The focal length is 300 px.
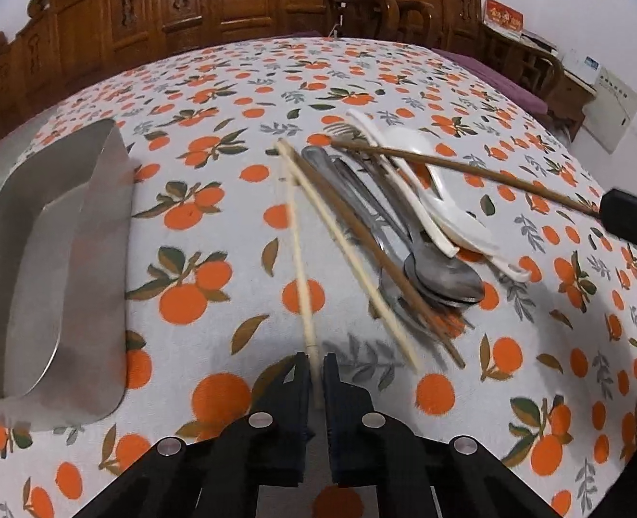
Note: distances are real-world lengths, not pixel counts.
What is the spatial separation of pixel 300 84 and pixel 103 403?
0.362m

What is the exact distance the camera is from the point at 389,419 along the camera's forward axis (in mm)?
74

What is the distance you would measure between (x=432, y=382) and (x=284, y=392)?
0.074 m

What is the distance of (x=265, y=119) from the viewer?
0.834 feet

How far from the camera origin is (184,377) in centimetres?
11.9

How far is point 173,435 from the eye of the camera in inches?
4.00

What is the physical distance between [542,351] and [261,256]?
176 mm

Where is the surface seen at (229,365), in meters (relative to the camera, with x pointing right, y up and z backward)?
(-0.041, -0.048, -0.124)

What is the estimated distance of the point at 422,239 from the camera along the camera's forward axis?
0.172 m

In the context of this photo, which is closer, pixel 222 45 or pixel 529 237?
pixel 529 237

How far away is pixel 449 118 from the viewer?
0.291 metres

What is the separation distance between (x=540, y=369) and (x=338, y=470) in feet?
0.457

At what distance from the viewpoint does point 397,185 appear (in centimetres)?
19.1

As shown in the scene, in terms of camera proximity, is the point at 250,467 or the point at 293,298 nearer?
the point at 250,467

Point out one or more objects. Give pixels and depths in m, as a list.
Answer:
- oblong stainless steel tray [91,251]: 0.112 m
- counter [231,87]: 0.311 m
- pale wooden chopstick [296,246]: 0.166 m

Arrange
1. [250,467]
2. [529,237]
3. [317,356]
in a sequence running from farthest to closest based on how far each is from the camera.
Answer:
[529,237] > [317,356] > [250,467]

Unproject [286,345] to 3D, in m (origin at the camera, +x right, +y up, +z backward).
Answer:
(-0.015, -0.040, -0.132)

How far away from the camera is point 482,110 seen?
33.4 centimetres
